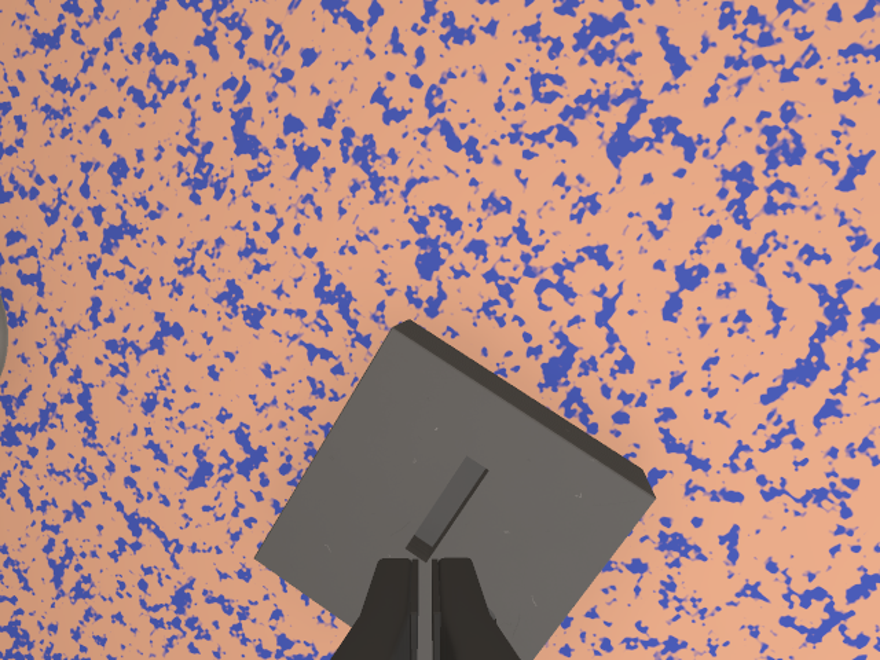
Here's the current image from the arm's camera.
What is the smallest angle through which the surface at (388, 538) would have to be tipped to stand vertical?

90°

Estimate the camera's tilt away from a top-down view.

12°

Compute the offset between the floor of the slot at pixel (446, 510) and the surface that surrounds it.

0.4 in

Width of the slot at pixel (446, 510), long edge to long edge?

0.4 in

